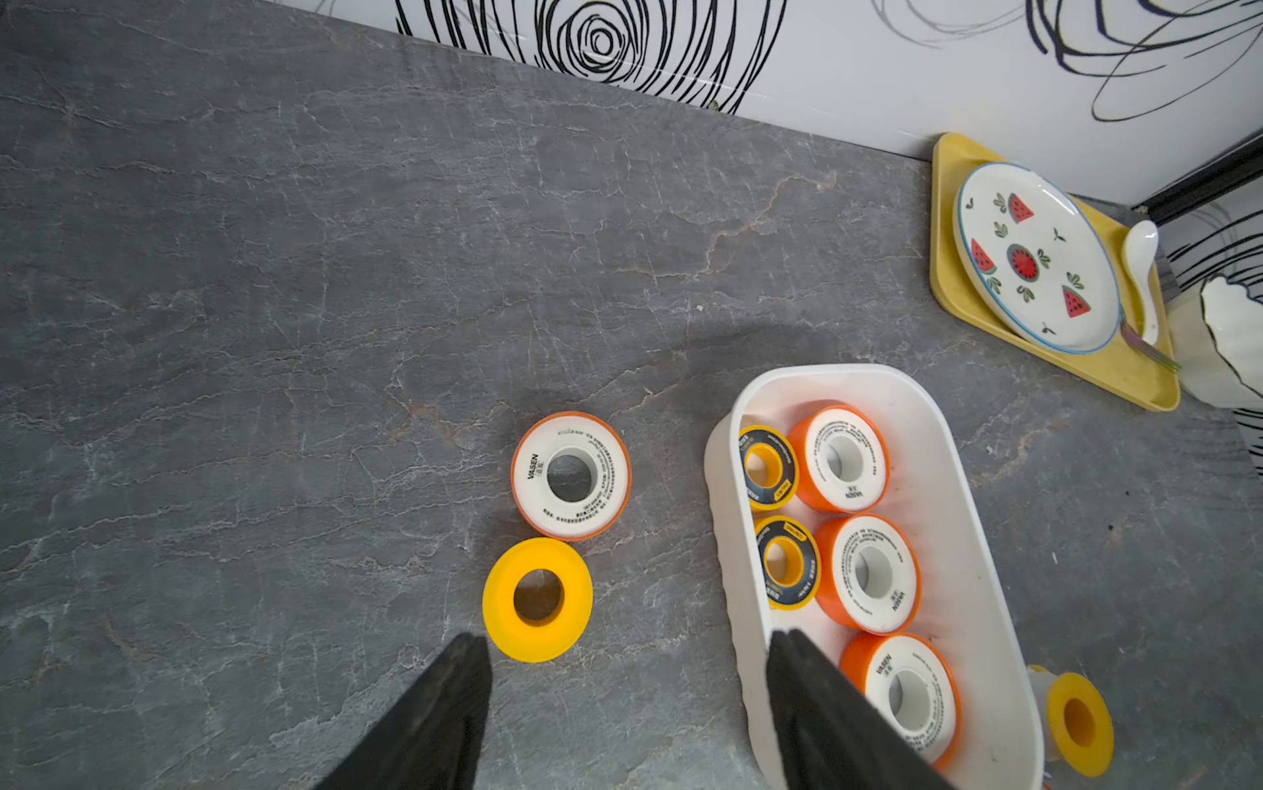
The estimated width of the yellow spool at x=533, y=640 is fifty-eight millimetres.
From the viewpoint of this photo, the orange-and-white spool at x=835, y=440 is three hundred sixteen millimetres away.
The distance separating the yellow spool at x=533, y=640 and the orange-and-white spool at x=835, y=440 is roughly two hundred thirty-four millimetres.
